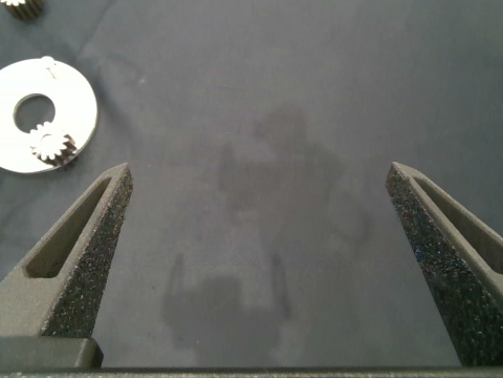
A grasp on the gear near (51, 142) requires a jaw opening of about 5.0 centimeters.
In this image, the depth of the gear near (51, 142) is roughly 36.1 centimeters.
